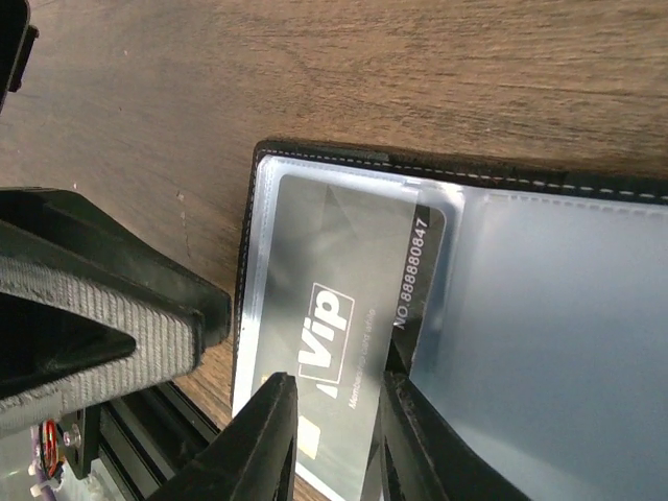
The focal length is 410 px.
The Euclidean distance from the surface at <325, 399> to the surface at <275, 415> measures 0.05 m.
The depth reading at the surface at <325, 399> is 0.12 m.
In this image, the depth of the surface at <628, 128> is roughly 0.08 m.
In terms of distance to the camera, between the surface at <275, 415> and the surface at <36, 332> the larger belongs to the surface at <36, 332>.
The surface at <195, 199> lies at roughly 0.18 m from the camera.
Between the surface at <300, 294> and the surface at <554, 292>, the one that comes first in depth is the surface at <554, 292>.
